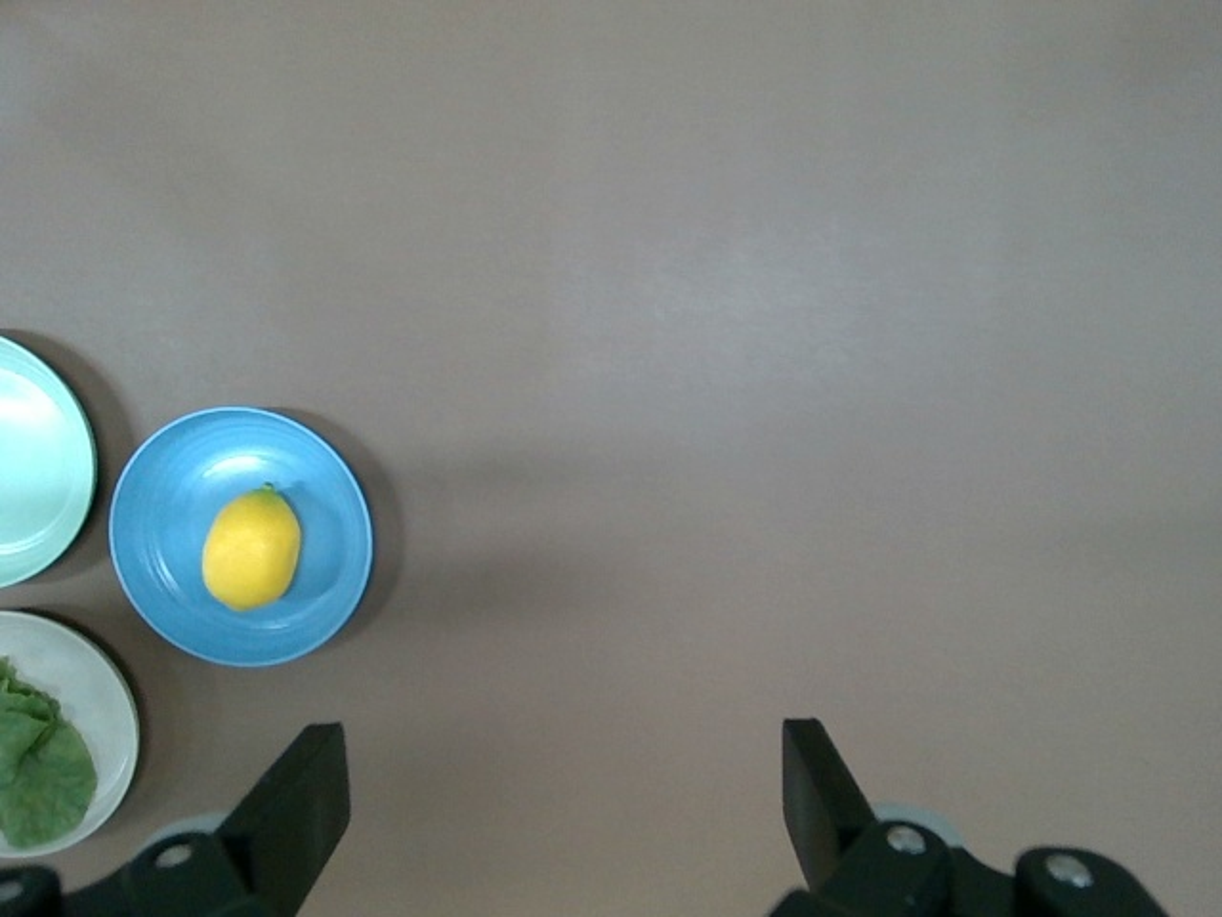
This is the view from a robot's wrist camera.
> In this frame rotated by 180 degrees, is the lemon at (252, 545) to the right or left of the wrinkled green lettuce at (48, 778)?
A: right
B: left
B
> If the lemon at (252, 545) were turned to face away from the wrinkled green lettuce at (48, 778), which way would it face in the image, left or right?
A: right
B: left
A
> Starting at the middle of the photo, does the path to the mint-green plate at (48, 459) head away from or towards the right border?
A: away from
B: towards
A
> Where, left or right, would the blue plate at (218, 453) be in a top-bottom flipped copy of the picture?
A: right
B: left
B
